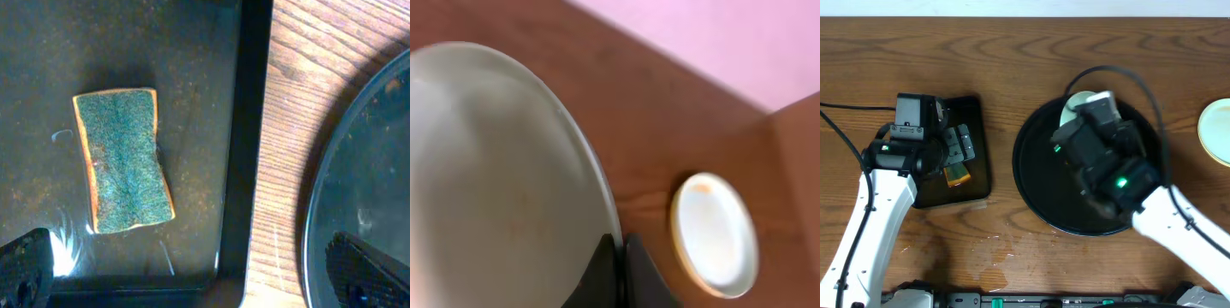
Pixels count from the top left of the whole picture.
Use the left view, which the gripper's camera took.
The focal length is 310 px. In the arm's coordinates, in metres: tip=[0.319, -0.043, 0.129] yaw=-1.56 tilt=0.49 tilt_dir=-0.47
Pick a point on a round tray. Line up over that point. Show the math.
Round tray: at (399, 155)
Where the gripper would land: (148, 184)
Gap right in the image ≈ 0.225 m
Gap up in the image ≈ 0.015 m
Image right, in the arm's axes = (cos(yaw), sin(yaw)) = (cos(-1.56), sin(-1.56)) = (0.011, -1.000)
Image up, in the arm's axes = (-sin(yaw), cos(yaw)) = (1.000, 0.011)
Move = gap right × image right + gap up × image up = 0.225 × (0.011, -1.000) + 0.015 × (1.000, 0.011) = (0.017, -0.225) m
Goal = tip + move = (0.319, -0.043) + (0.017, -0.225) = (0.336, -0.268) m
Distance to move = √(0.017² + (-0.225)²) = 0.226 m
Lined up before the move (within 0.02 m)? 0.226 ≥ 0.02, so no
